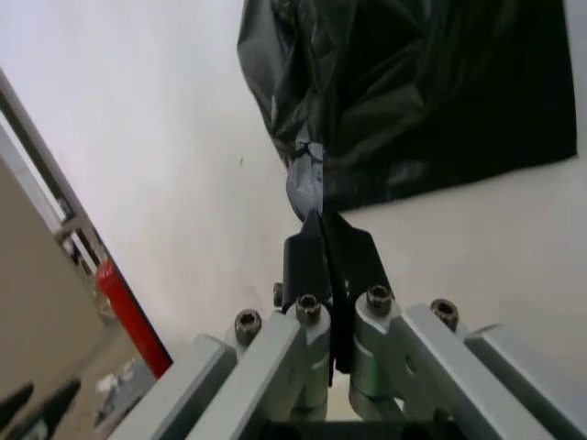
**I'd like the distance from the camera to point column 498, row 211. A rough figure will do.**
32 centimetres

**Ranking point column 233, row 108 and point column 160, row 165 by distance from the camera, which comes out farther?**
Point column 160, row 165

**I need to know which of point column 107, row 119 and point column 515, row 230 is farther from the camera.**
Point column 107, row 119

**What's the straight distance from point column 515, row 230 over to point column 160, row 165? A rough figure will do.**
55 centimetres

